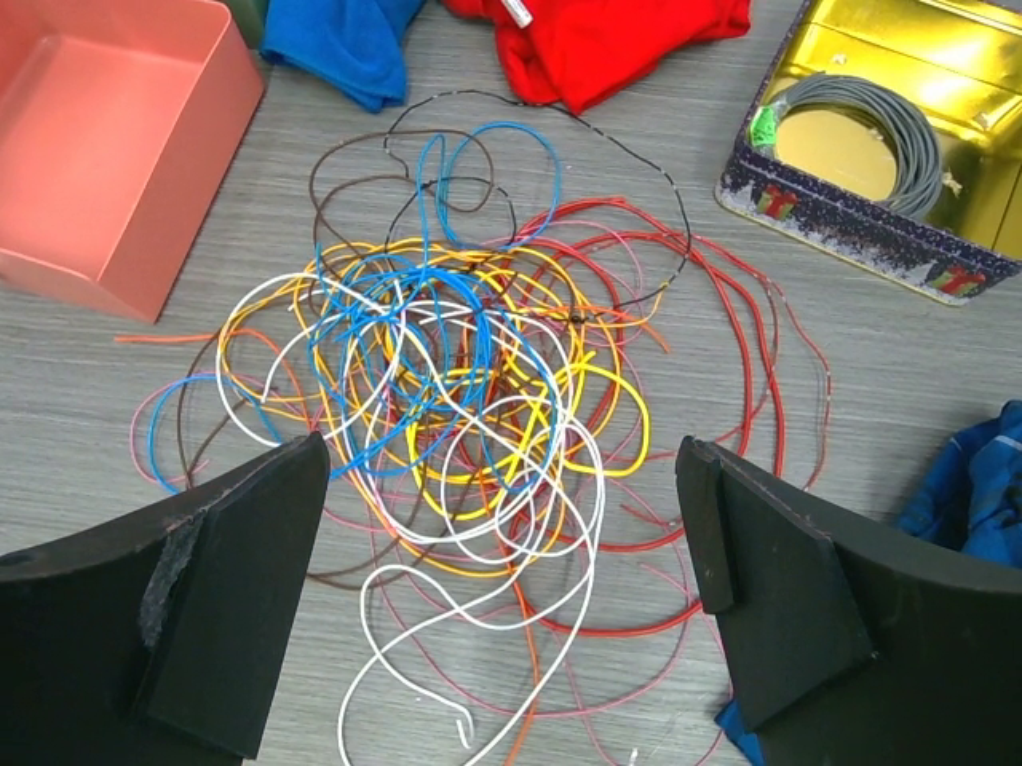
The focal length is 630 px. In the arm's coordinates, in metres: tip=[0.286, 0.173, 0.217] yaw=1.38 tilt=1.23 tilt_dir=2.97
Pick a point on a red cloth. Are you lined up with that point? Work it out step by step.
Red cloth: at (583, 48)
Where the gripper would land, going straight down: (526, 544)
Gap right in the picture ≈ 0.039 m
Gap up in the picture ≈ 0.309 m
Picture right, in the arm's axes = (cos(yaw), sin(yaw)) = (cos(1.38), sin(1.38)) = (0.190, 0.982)
Picture up, in the arm's axes = (-sin(yaw), cos(yaw)) = (-0.982, 0.190)
Move = gap right × picture right + gap up × picture up = 0.039 × (0.190, 0.982) + 0.309 × (-0.982, 0.190) = (-0.296, 0.097) m
New position = tip + move = (0.286, 0.173) + (-0.296, 0.097) = (-0.010, 0.270) m
Length of the move = √((-0.296)² + 0.097²) = 0.311 m
Lined up (within 0.02 m)? 0.311 ≥ 0.02, so no
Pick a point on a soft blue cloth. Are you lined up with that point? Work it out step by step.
Soft blue cloth: at (345, 40)
Where the gripper would land, going straight down: (526, 544)
Gap right in the picture ≈ -0.115 m
Gap up in the picture ≈ 0.309 m
Picture right, in the arm's axes = (cos(yaw), sin(yaw)) = (cos(1.38), sin(1.38)) = (0.190, 0.982)
Picture up, in the arm's axes = (-sin(yaw), cos(yaw)) = (-0.982, 0.190)
Move = gap right × picture right + gap up × picture up = -0.115 × (0.190, 0.982) + 0.309 × (-0.982, 0.190) = (-0.325, -0.054) m
New position = tip + move = (0.286, 0.173) + (-0.325, -0.054) = (-0.039, 0.119) m
Length of the move = √((-0.325)² + (-0.054)²) = 0.329 m
Lined up (within 0.02 m)? 0.329 ≥ 0.02, so no
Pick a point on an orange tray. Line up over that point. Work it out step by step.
Orange tray: at (130, 96)
Where the gripper would land, going straight down: (526, 544)
Gap right in the picture ≈ -0.276 m
Gap up in the picture ≈ 0.299 m
Picture right, in the arm's axes = (cos(yaw), sin(yaw)) = (cos(1.38), sin(1.38)) = (0.190, 0.982)
Picture up, in the arm's axes = (-sin(yaw), cos(yaw)) = (-0.982, 0.190)
Move = gap right × picture right + gap up × picture up = -0.276 × (0.190, 0.982) + 0.299 × (-0.982, 0.190) = (-0.346, -0.214) m
New position = tip + move = (0.286, 0.173) + (-0.346, -0.214) = (-0.060, -0.041) m
Length of the move = √((-0.346)² + (-0.214)²) = 0.407 m
Lined up before moving (within 0.02 m)? 0.407 ≥ 0.02, so no
